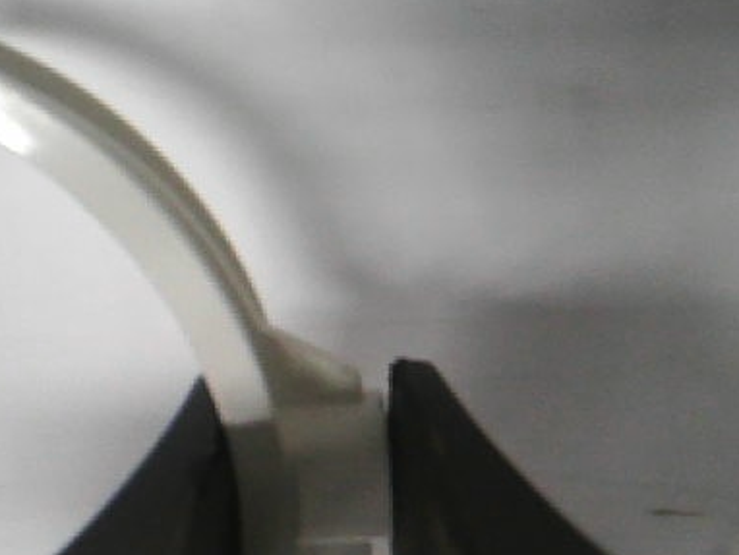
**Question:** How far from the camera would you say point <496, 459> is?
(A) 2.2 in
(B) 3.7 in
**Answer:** B

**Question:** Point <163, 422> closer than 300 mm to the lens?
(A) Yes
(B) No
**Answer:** A

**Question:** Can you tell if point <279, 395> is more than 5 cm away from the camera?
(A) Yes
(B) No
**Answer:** A

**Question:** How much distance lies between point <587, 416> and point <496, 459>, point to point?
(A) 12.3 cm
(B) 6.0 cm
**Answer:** B

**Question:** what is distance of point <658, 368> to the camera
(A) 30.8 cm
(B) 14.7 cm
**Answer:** B

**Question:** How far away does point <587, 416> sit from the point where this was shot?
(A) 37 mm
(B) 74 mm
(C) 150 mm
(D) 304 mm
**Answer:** C

